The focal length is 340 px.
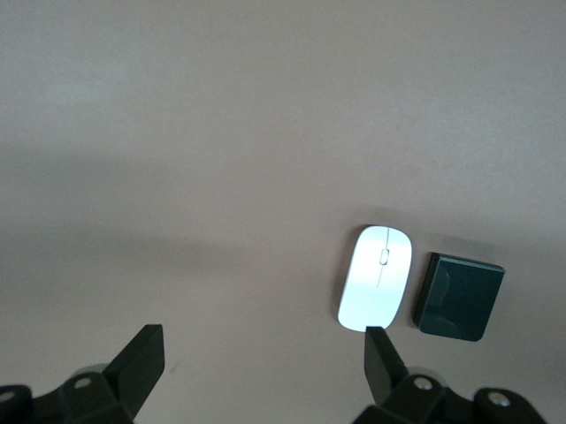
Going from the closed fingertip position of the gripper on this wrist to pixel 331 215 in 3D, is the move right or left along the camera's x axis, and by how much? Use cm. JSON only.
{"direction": "right", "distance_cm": 5.5}

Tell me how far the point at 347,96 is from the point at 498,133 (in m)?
0.152

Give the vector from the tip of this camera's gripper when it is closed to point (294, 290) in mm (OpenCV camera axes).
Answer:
(19, 14, 187)

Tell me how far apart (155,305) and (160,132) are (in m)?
0.172

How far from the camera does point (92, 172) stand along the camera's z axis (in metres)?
0.322

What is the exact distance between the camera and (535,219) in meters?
0.345

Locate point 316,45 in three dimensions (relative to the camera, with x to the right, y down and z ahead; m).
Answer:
(0.027, -0.153, 0.307)

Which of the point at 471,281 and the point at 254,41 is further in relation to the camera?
the point at 471,281

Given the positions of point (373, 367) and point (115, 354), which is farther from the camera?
point (115, 354)

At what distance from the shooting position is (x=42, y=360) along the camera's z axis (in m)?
0.357

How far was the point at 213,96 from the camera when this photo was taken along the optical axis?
312 mm

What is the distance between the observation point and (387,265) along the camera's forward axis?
325 mm

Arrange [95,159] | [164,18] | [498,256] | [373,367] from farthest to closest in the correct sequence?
[498,256]
[95,159]
[164,18]
[373,367]

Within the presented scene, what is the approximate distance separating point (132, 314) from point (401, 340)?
0.934 feet

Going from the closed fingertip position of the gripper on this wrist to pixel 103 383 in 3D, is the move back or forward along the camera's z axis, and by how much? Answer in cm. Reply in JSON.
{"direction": "back", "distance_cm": 6.0}

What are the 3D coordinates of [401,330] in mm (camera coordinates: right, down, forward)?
(123, 123, 364)

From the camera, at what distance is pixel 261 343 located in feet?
1.184

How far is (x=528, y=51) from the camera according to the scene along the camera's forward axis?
314 millimetres

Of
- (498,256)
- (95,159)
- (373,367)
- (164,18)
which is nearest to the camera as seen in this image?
(373,367)

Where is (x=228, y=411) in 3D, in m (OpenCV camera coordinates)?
(-0.063, 0.216, 0.375)

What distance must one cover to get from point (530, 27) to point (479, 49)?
1.89 inches

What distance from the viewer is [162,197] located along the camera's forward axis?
1.077 feet

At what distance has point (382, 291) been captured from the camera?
32.9 cm

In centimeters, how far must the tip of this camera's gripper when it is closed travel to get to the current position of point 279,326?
20.1

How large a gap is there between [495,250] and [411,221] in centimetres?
9.6

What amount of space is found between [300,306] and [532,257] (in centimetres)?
24.7

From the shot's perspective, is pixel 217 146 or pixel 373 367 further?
pixel 217 146
